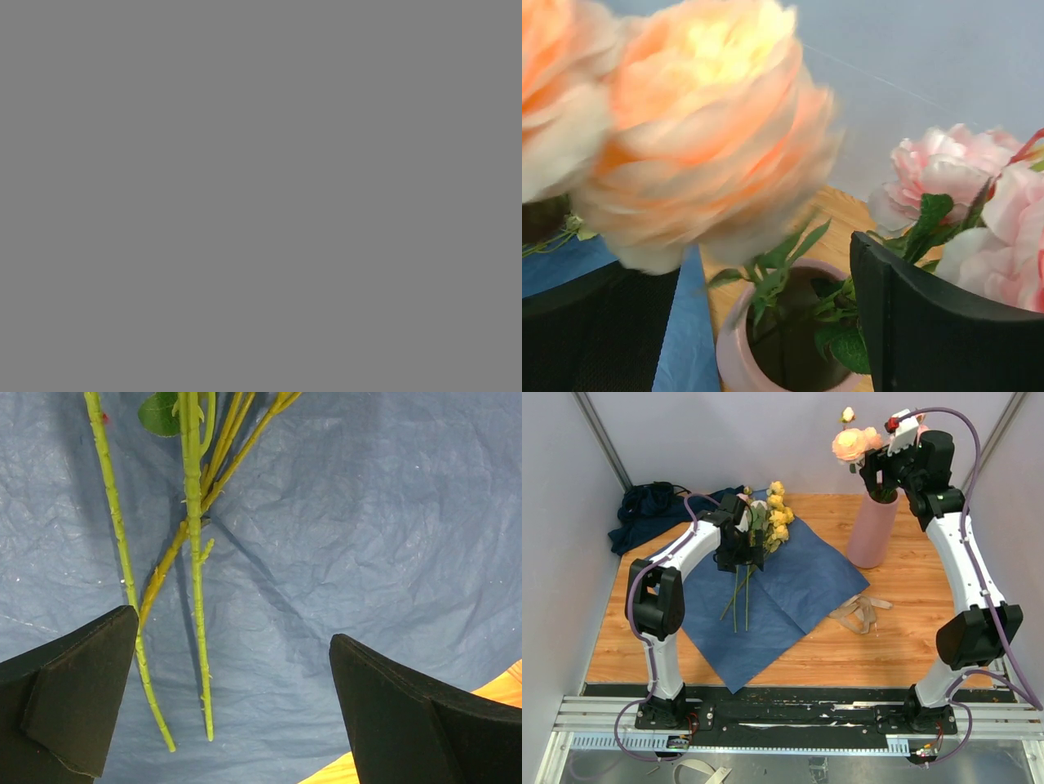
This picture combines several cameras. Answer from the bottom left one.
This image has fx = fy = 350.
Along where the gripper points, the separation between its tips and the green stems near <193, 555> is 5.4 cm.
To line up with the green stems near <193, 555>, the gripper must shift left.
